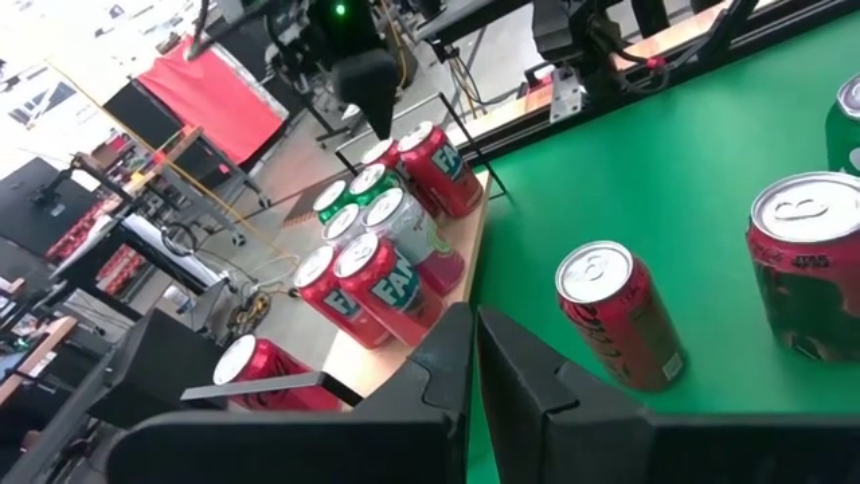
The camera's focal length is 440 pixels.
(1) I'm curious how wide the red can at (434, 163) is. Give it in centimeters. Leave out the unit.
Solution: 6.2
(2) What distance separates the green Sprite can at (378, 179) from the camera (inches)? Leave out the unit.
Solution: 20.4
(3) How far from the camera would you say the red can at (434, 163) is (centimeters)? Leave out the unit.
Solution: 54.3
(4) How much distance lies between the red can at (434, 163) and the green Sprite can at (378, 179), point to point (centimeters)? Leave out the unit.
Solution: 7.6
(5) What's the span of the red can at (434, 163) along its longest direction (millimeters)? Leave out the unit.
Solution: 128
